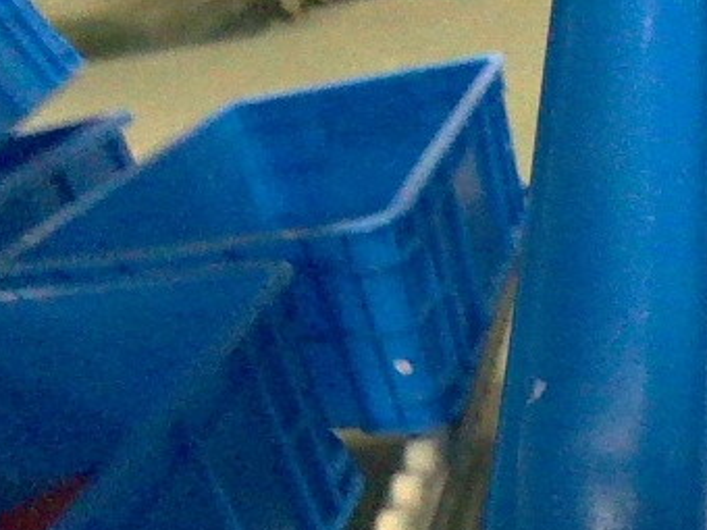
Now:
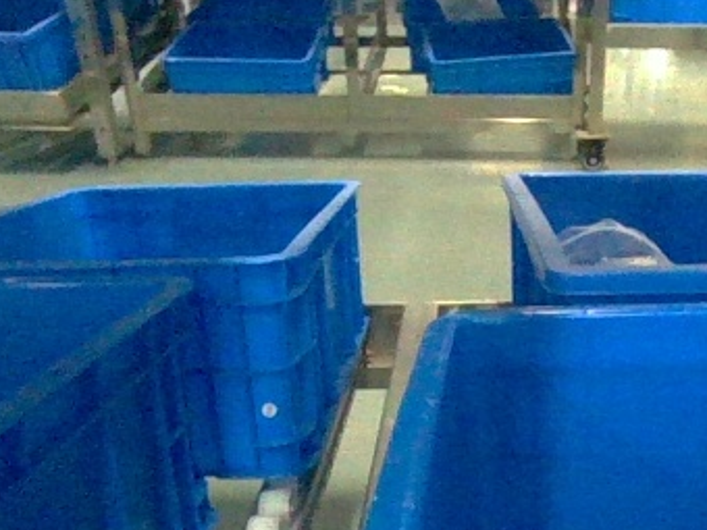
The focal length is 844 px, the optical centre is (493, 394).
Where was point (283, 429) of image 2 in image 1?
[420, 383]
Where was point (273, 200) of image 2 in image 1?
[415, 88]
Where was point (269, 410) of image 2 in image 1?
[403, 366]
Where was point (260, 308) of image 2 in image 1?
[376, 273]
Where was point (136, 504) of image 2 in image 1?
[262, 511]
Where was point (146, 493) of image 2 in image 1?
[273, 496]
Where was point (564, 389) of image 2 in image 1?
hidden
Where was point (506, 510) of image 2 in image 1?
hidden
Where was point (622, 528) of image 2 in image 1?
out of view
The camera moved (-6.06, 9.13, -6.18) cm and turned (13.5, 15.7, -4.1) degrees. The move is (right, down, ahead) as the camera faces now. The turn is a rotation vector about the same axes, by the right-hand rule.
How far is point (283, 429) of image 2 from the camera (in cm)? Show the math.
Same point in image 1: (420, 383)
Lens distortion: small
Corrected for the turn = (420, 383) rotated by (-13.5, -15.7, 4.1) degrees = (162, 577)
Parallax in y = 577 - 429 = 148 px
Pixels from centre = 577 - 394 = 183 px
Depth = (focal length · move down - pixels from centre · move ahead) / parallax = (844 · 9.13 - 183 · (-6.18)) / 148 = (7705.72 - (-1130.94)) / 148 = 8836.66 / 148 = 59.7 cm
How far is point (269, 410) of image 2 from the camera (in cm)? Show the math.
Same point in image 1: (403, 366)
Lens distortion: small
Corrected for the turn = (403, 366) rotated by (-13.5, -15.7, 4.1) degrees = (145, 558)
Parallax in y = 558 - 410 = 148 px
Pixels from centre = 558 - 394 = 164 px
Depth = (focal length · move down - pixels from centre · move ahead) / parallax = (844 · 9.13 - 164 · (-6.18)) / 148 = (7705.72 - (-1013.52)) / 148 = 8719.24 / 148 = 58.9 cm
